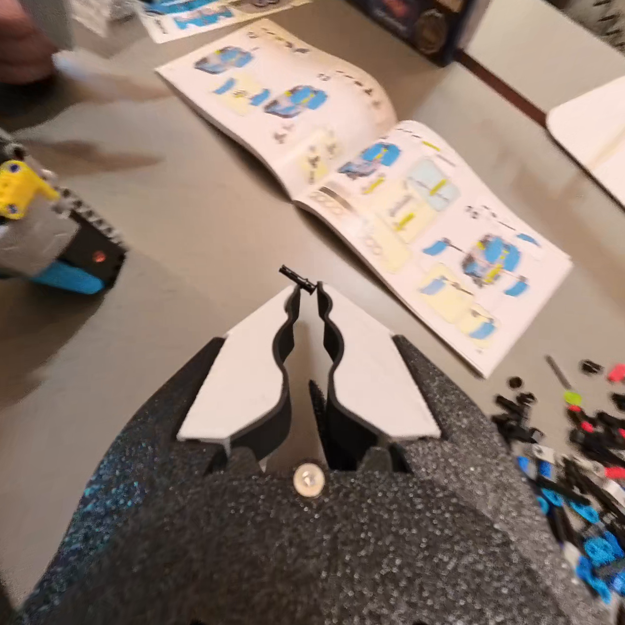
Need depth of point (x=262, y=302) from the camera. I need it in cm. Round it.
About 18 cm.
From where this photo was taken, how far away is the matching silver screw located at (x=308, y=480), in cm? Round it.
About 5 cm.
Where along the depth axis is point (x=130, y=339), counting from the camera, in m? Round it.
About 0.17 m.
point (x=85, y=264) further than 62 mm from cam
Yes.
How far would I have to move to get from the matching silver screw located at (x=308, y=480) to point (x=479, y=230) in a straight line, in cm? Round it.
About 23 cm.
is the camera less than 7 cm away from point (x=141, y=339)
No.
